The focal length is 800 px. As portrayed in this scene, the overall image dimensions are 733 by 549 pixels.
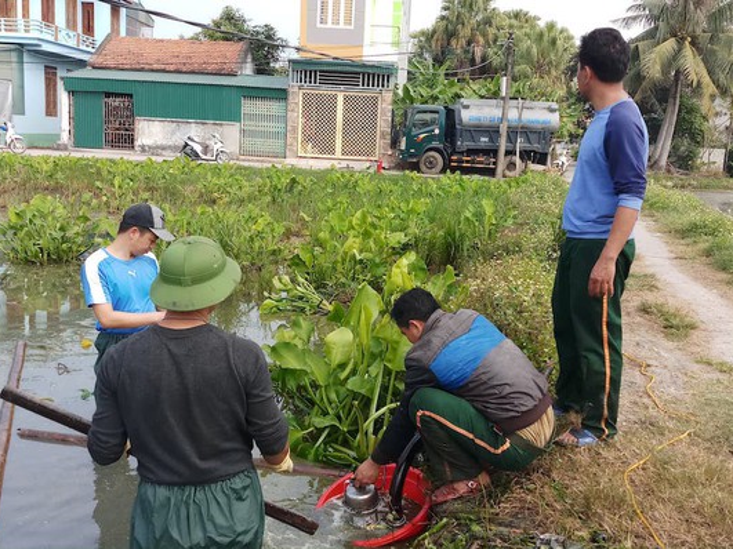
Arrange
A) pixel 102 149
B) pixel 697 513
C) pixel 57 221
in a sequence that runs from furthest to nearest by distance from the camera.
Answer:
1. pixel 102 149
2. pixel 57 221
3. pixel 697 513

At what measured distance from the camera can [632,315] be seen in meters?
6.71

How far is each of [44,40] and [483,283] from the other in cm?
2654

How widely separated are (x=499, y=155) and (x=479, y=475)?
64.3 feet

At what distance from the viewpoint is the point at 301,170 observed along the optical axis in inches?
740

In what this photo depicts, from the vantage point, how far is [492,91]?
2754 centimetres

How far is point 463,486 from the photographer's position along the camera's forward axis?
11.0 feet

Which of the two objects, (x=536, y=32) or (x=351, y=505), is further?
(x=536, y=32)

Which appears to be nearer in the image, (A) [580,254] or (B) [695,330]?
(A) [580,254]

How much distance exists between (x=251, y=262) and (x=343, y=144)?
60.6 ft

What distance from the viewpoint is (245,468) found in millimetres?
2261

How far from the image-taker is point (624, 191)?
3.32m

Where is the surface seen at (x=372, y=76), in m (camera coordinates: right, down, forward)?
(0.18, -6.39, 25.77)

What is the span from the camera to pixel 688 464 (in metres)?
3.38

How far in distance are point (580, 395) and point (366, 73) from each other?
2317 cm

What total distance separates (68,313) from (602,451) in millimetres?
4884

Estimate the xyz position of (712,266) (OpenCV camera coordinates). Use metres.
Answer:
(4.05, -0.09, 9.43)

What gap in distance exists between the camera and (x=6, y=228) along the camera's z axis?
8.53m

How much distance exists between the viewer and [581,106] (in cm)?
3519

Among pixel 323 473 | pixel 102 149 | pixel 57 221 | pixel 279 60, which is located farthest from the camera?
pixel 279 60

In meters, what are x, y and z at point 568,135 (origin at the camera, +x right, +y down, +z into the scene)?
(7.67, -5.28, 30.60)

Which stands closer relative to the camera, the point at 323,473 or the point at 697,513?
the point at 697,513

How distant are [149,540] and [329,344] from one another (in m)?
2.00
